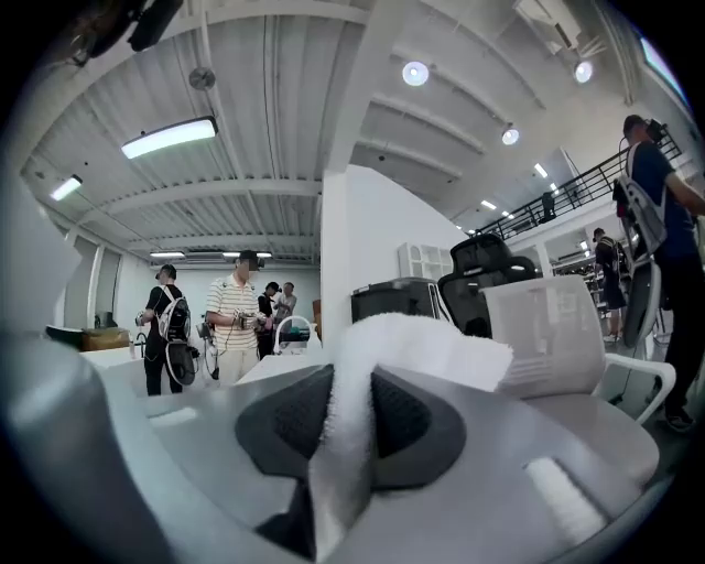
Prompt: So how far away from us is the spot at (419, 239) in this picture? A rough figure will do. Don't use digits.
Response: Two hundred ninety-four centimetres

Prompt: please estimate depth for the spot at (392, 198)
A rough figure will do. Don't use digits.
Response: Two hundred ninety-seven centimetres

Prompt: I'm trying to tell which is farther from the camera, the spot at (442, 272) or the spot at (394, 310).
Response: The spot at (442, 272)

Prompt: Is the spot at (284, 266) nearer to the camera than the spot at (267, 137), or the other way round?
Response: The spot at (267, 137)

